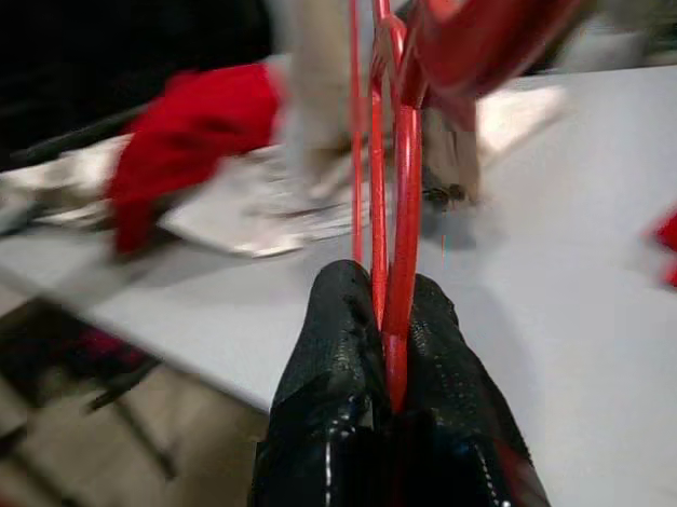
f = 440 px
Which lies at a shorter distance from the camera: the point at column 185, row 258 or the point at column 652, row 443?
The point at column 652, row 443 is closer.
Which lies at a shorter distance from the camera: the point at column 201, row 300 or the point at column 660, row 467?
The point at column 660, row 467 is closer.
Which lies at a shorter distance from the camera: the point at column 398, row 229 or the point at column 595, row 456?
The point at column 398, row 229 is closer.
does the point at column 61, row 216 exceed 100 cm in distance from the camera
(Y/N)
N
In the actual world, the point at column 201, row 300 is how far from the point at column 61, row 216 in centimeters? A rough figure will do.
They're about 34 cm apart.
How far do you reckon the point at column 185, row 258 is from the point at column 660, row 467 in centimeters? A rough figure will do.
36 cm or so.
